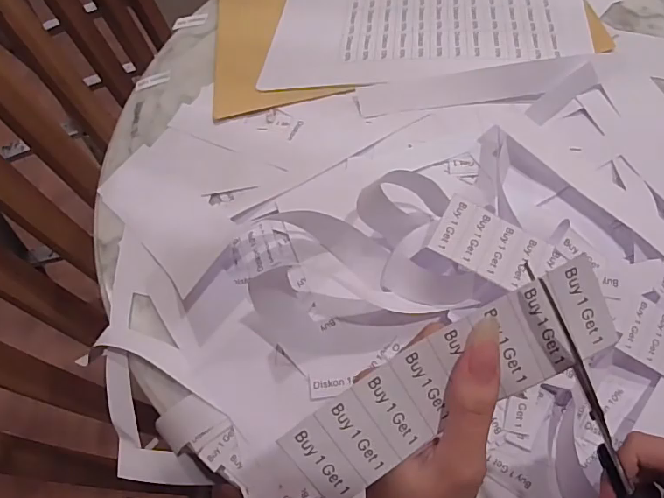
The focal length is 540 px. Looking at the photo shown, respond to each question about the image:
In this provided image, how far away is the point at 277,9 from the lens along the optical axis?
53.3 cm

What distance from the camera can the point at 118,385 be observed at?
395mm

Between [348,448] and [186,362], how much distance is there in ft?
0.684

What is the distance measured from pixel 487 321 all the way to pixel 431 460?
0.060 metres

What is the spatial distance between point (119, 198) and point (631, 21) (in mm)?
519

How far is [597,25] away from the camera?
0.446m

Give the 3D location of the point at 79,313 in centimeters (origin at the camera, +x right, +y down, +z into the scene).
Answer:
(-33.5, 7.7, 65.7)

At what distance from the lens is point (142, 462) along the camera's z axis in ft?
1.292

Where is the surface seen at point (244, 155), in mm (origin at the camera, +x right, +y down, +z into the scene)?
(-74, -79, 449)

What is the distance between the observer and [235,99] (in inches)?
19.01

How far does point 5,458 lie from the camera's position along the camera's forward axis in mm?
522

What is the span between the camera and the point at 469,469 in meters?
0.195

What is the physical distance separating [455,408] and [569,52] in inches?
14.91

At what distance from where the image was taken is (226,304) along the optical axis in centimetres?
38.5

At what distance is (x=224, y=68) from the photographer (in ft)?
1.661

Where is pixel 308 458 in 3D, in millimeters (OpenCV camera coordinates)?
(-10, 78, 193)
